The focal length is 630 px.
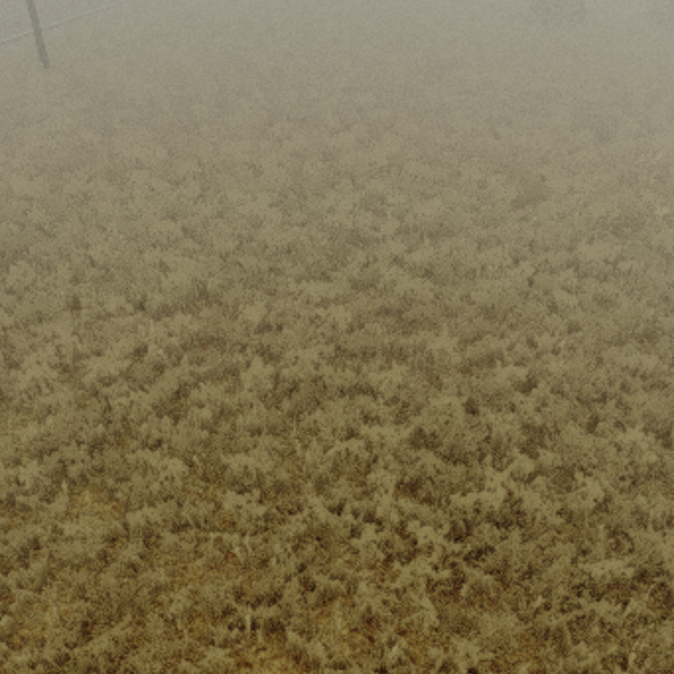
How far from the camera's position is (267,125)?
2065cm

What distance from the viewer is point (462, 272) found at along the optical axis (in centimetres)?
1283

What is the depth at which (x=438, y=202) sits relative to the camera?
48.4 feet

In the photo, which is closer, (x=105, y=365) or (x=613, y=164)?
(x=105, y=365)

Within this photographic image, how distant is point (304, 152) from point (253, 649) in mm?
14511

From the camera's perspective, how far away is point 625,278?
12.6 metres

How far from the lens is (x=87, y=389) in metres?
9.78

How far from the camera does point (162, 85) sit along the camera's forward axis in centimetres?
2399

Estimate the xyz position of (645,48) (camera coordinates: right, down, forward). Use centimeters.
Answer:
(1348, -1229, 2983)

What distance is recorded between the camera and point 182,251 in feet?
43.4

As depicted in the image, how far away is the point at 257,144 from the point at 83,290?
8899 millimetres

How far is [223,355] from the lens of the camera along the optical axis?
32.9 ft

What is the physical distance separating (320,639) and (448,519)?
2095 mm

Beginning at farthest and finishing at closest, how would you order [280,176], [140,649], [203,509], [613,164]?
[613,164] > [280,176] > [203,509] > [140,649]

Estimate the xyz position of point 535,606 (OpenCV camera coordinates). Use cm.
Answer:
(212, 289, 640)

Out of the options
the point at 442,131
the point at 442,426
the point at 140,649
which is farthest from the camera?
the point at 442,131

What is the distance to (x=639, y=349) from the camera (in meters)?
10.7

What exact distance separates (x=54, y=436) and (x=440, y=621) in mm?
5478

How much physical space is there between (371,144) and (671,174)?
7852 mm

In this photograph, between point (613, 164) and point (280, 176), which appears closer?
point (280, 176)

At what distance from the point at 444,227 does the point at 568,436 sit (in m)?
6.89

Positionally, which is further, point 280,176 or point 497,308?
point 280,176

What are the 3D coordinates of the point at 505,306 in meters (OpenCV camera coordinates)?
(2.96, -0.45, 11.28)
